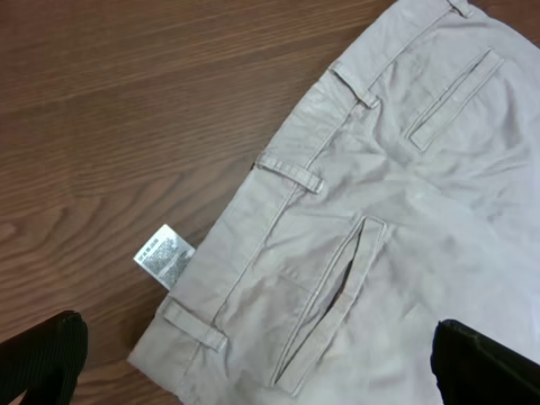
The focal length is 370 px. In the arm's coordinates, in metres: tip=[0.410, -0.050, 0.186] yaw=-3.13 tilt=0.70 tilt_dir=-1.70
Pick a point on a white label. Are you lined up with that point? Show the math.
White label: at (164, 254)
Going straight down, the gripper lands at: (231, 304)
Offset right in the picture ≈ -0.053 m
Offset up in the picture ≈ 0.037 m
Picture right, in the arm's axes = (cos(yaw), sin(yaw)) = (cos(-3.13), sin(-3.13)) = (-1.000, -0.012)
Picture up, in the arm's axes = (-sin(yaw), cos(yaw)) = (0.012, -1.000)
Move = offset right × picture right + offset up × picture up = -0.053 × (-1.000, -0.012) + 0.037 × (0.012, -1.000) = (0.053, -0.036) m
Target = tip + move = (0.410, -0.050) + (0.053, -0.036) = (0.463, -0.086) m
Length of the move = √(0.053² + (-0.036)²) = 0.064 m
Lined up (within 0.02 m)? 0.064 ≥ 0.02, so no
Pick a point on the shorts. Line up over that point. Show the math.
Shorts: at (422, 213)
Going straight down, the gripper lands at: (231, 304)
Offset right in the picture ≈ 0.154 m
Offset up in the picture ≈ 0.073 m
Picture right, in the arm's axes = (cos(yaw), sin(yaw)) = (cos(-3.13), sin(-3.13)) = (-1.000, -0.012)
Picture up, in the arm's axes = (-sin(yaw), cos(yaw)) = (0.012, -1.000)
Move = offset right × picture right + offset up × picture up = 0.154 × (-1.000, -0.012) + 0.073 × (0.012, -1.000) = (-0.153, -0.075) m
Target = tip + move = (0.410, -0.050) + (-0.153, -0.075) = (0.257, -0.125) m
Length of the move = √((-0.153)² + (-0.075)²) = 0.170 m
Lined up to begin with (within 0.02 m)? 0.170 ≥ 0.02, so no
